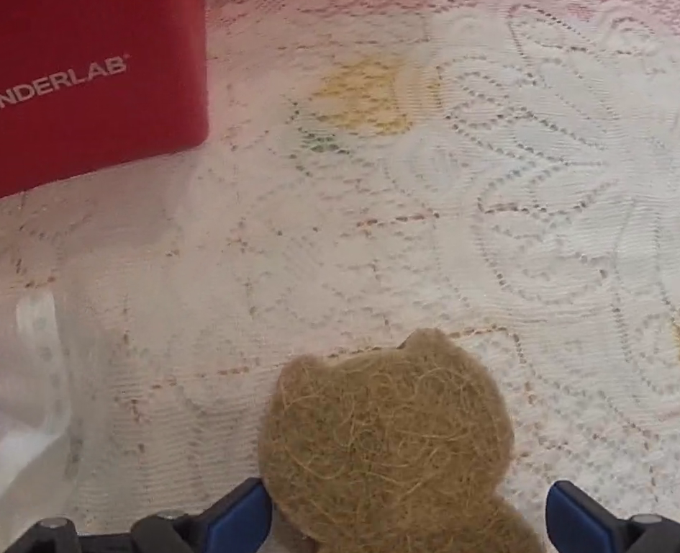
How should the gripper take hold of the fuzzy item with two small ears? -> Grip its opposite sides gently.
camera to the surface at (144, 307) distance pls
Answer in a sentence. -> The surface at (144, 307) appears at a camera distance of 21.3 cm.
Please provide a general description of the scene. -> A brown, fibrous, animal-shaped item lies on a pale, lace-patterned cloth between the fingers of a gripper. A red object with white lettering is at the upper left, and a clear plastic item is at the left edge.
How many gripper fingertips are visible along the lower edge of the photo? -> There are two gripper fingertips visible.
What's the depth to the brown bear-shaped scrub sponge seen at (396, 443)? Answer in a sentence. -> The brown bear-shaped scrub sponge seen at (396, 443) sits 17.2 cm from the camera.
